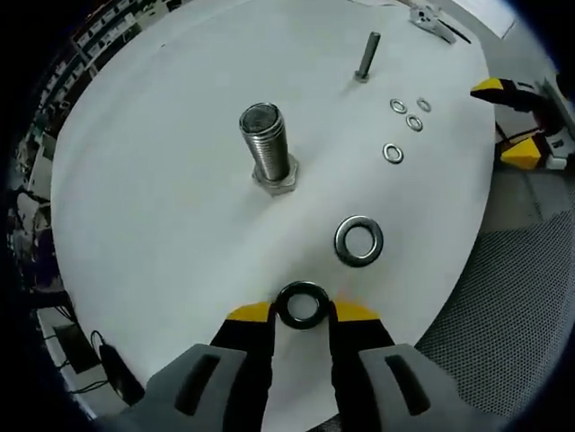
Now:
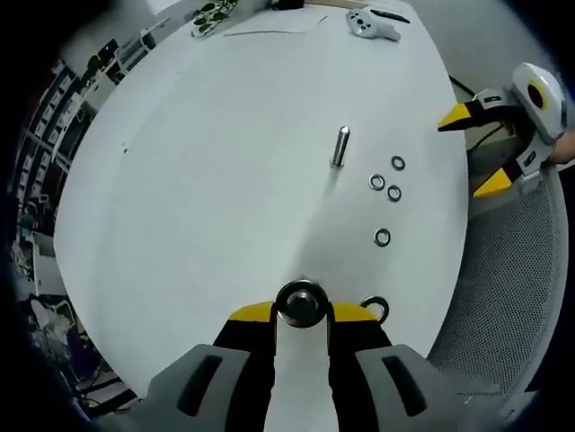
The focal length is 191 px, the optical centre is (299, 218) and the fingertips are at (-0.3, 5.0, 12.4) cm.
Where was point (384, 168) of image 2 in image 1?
[408, 99]
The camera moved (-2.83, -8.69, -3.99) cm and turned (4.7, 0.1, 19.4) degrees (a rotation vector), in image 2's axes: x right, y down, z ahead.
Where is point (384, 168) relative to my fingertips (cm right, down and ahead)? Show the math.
Match in image 1: (408, 99)
Lens distortion: too large to triangulate
Depth ≈ 20.2 cm
Right of the camera ≈ 10.0 cm
Down from the camera ≈ -5.9 cm
From the fingertips = (right, down, depth) - fingertips = (10.0, -5.9, 20.2) - (-0.3, 5.0, 12.4) = (10.3, -10.9, 7.8) cm
Between the fingers? no
